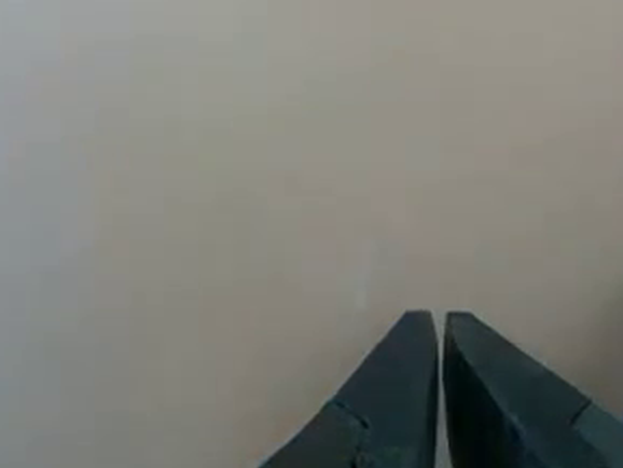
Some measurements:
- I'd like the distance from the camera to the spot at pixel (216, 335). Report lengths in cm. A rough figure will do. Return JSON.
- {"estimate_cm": 13}
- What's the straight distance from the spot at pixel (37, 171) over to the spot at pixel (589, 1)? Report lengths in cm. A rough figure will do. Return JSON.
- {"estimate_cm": 11}
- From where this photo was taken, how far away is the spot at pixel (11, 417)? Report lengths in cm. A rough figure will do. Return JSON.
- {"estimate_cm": 12}
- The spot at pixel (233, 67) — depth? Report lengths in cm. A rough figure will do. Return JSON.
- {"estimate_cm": 13}
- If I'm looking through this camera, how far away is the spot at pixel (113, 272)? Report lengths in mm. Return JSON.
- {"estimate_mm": 125}
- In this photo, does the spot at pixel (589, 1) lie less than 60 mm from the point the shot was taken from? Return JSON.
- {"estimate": false}
